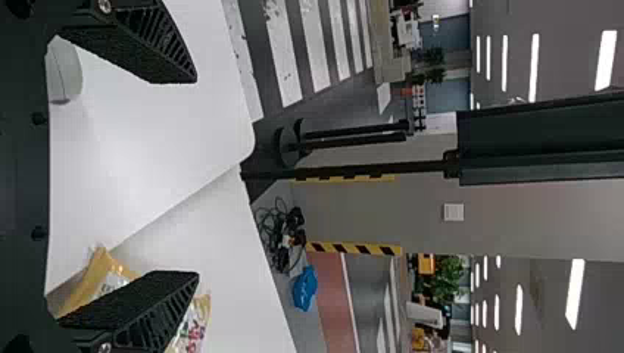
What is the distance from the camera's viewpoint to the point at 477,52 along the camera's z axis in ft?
36.15

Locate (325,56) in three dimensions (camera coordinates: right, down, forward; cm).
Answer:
(9.6, -127.4, 342.6)

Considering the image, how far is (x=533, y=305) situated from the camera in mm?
5479

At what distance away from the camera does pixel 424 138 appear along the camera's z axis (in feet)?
8.89

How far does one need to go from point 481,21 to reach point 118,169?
39.574 feet

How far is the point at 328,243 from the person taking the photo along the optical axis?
2.57m

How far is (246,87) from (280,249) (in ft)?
3.61

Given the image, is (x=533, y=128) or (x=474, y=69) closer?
(x=533, y=128)

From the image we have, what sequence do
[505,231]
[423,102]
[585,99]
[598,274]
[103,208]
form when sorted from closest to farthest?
[103,208]
[585,99]
[505,231]
[598,274]
[423,102]

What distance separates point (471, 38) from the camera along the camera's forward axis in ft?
40.68

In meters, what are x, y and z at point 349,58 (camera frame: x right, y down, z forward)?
(0.446, -1.610, 4.384)

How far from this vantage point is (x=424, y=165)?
4.397ft

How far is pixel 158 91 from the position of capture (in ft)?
1.34

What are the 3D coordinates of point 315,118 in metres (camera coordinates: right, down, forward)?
(-0.013, -0.548, 3.088)

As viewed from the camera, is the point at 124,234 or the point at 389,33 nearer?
the point at 124,234

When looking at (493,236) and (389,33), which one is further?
(389,33)

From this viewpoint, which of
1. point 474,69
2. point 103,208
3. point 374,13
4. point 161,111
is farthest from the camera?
point 474,69

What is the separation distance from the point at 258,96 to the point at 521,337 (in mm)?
7144

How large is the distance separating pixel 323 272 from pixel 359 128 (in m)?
1.46

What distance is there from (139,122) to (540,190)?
7.340 ft

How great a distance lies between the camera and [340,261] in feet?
11.89

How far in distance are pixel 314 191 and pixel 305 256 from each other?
55.5 centimetres

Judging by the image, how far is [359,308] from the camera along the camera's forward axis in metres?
4.36
